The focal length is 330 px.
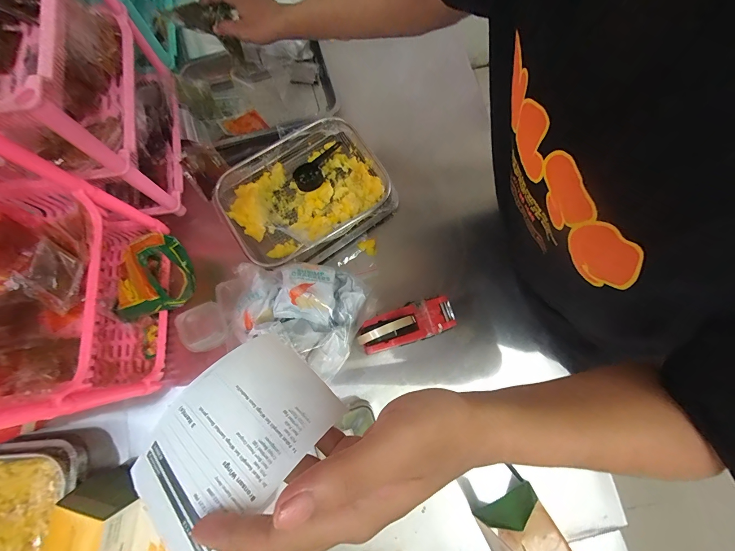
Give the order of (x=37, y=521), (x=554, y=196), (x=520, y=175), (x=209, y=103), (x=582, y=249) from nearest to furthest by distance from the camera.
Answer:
(x=582, y=249) → (x=554, y=196) → (x=520, y=175) → (x=37, y=521) → (x=209, y=103)

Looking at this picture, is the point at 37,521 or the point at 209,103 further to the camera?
the point at 209,103

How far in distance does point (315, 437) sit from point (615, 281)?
230 mm

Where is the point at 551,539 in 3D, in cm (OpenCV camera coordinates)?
(27.6, 39.7, 49.0)

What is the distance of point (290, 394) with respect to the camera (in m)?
0.201

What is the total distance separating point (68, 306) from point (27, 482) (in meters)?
0.311

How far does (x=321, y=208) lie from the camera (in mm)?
639

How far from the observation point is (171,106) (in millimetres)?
616

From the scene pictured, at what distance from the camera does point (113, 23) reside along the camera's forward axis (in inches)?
20.91

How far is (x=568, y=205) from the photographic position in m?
0.252

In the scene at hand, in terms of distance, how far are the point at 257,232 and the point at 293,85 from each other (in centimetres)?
34.0

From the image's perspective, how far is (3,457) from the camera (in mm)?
516

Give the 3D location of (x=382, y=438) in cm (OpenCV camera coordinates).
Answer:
(0.7, 7.2, 14.4)

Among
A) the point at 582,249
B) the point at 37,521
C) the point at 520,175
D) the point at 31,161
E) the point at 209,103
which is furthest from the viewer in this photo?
the point at 209,103

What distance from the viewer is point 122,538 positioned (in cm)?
45.3

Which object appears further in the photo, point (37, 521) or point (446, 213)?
point (446, 213)

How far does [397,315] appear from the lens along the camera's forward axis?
543 millimetres

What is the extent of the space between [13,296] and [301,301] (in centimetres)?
39.1

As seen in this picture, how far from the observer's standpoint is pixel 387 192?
592 millimetres

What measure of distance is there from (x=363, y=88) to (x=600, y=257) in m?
0.653

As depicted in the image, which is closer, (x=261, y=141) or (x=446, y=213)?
(x=261, y=141)

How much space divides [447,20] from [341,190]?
31.1cm

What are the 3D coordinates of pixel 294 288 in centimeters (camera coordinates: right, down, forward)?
(-10.6, 1.9, 47.2)
